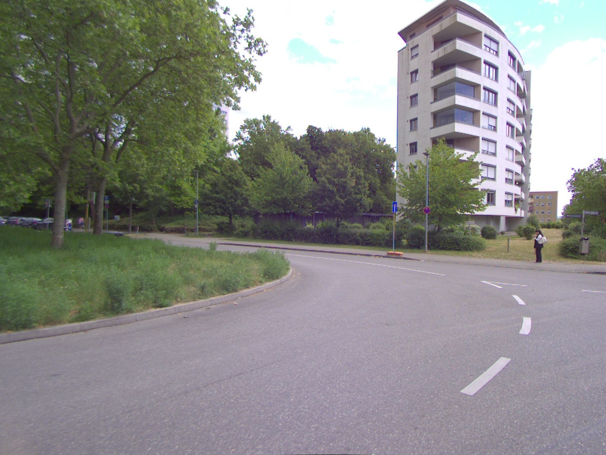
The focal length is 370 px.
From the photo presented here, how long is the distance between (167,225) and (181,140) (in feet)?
79.8

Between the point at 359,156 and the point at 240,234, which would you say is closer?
the point at 240,234

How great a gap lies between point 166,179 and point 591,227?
137 feet

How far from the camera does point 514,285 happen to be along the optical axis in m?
10.4

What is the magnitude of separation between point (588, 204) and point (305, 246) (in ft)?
59.8

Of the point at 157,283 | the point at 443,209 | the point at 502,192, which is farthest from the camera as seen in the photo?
the point at 502,192

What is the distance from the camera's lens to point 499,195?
43.2m

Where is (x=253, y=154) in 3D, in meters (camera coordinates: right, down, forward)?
(-7.05, -10.23, 55.13)

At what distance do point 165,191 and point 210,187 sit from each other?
29.7 ft

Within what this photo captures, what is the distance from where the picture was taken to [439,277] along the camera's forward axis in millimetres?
12019

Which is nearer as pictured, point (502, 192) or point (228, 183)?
point (228, 183)

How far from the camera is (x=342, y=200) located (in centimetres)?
3005

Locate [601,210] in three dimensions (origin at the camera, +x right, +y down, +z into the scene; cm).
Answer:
(2004, -112, 2370)

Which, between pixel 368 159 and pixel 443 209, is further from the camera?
pixel 368 159

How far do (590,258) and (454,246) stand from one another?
281 inches

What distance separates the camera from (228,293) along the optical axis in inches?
319

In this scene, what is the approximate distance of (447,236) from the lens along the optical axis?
77.1 feet

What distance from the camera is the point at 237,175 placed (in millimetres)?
38030

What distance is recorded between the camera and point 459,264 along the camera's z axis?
16677 millimetres

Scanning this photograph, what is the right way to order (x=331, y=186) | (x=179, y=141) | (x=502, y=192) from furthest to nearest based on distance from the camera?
1. (x=502, y=192)
2. (x=331, y=186)
3. (x=179, y=141)

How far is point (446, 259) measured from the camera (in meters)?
19.1

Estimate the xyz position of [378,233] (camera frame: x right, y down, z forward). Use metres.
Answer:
(5.50, 0.43, 26.66)

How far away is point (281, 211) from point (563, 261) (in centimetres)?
2182
